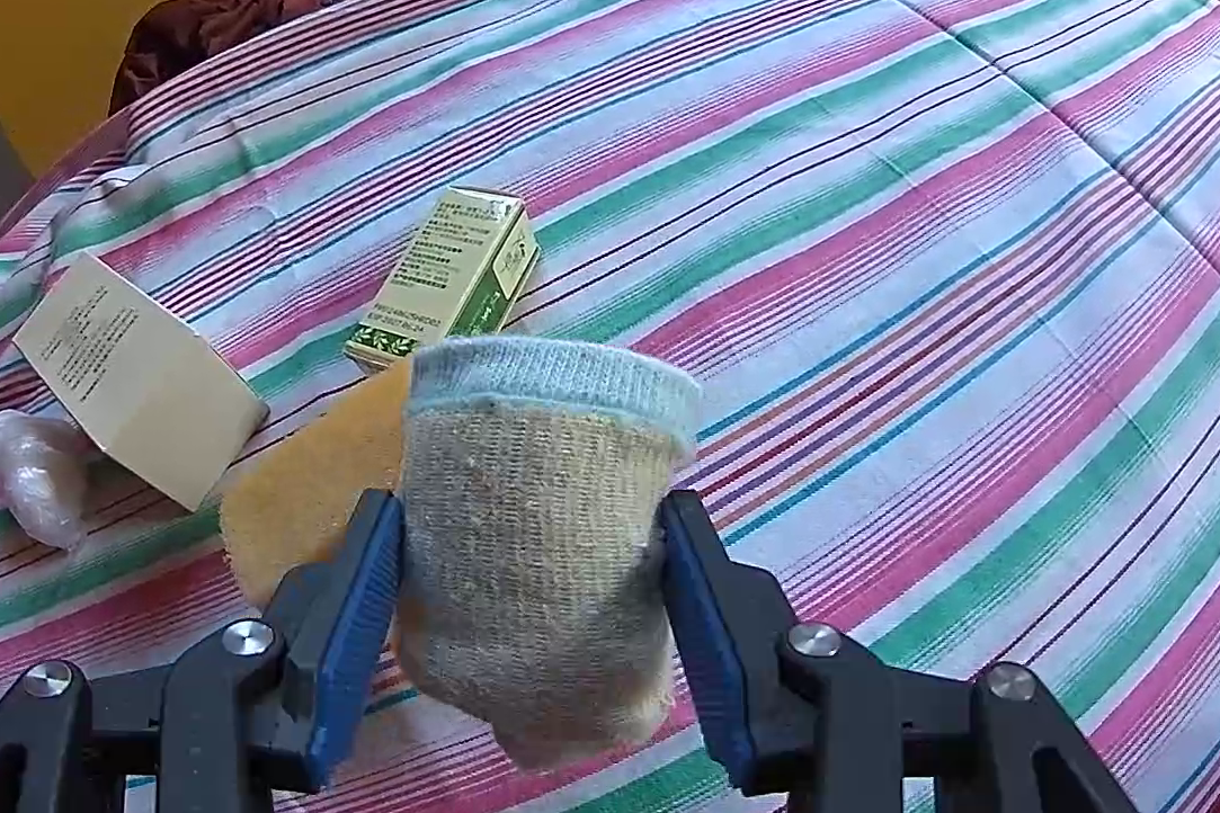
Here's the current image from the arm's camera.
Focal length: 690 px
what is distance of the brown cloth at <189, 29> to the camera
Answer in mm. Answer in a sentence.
Along the camera's viewing axis, the brown cloth at <189, 29> is 503 mm out.

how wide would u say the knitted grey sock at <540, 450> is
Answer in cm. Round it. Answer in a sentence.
Measured across, the knitted grey sock at <540, 450> comes to 4 cm.

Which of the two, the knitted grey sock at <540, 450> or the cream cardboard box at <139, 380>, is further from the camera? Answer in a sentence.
Between the knitted grey sock at <540, 450> and the cream cardboard box at <139, 380>, the one lying at greater depth is the cream cardboard box.

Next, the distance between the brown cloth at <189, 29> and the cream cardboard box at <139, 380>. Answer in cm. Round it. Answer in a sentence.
The distance from the brown cloth at <189, 29> to the cream cardboard box at <139, 380> is 44 cm.

